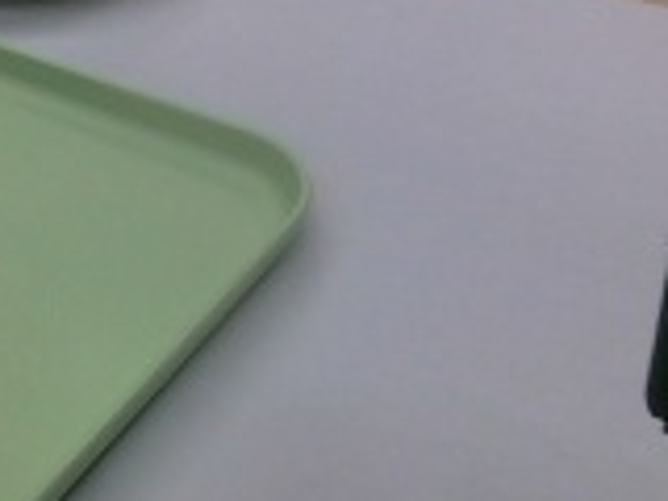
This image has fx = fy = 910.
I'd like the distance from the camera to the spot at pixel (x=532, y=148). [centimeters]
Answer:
32.3 centimeters
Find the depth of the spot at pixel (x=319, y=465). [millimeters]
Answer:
212 millimeters
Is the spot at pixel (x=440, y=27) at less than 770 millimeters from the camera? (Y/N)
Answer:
Y
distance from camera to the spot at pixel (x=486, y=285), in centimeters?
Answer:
26.5 centimeters
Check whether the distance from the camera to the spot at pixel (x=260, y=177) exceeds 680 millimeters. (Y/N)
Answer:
N
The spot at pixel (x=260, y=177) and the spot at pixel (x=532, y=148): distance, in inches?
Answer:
3.8 inches
